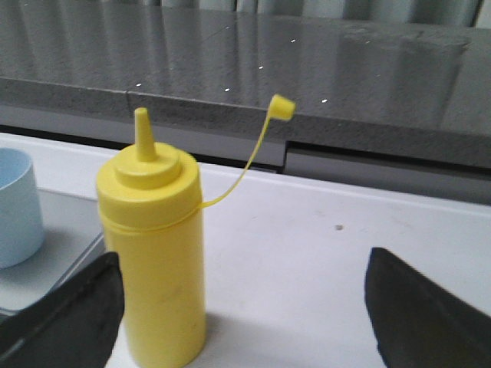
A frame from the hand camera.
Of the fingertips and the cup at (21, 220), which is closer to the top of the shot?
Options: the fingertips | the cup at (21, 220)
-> the cup at (21, 220)
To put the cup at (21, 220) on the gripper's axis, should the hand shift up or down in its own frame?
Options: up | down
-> down
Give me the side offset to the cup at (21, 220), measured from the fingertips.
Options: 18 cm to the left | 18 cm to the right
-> 18 cm to the left
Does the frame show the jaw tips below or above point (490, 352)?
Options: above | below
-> above
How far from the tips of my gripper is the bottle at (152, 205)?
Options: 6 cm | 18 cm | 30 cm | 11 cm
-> 11 cm
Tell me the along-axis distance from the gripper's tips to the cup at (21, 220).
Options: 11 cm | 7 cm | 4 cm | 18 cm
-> 18 cm
